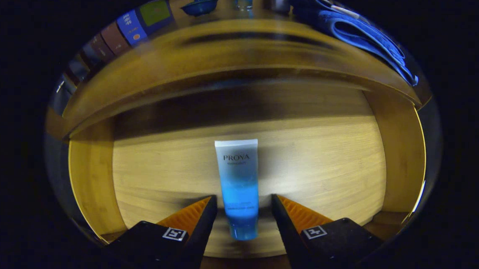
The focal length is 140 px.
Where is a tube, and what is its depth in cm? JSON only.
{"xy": [236, 193], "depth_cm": 12.1}
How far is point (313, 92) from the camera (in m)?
0.165
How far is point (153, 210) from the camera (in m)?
0.140
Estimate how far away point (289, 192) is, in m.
0.141
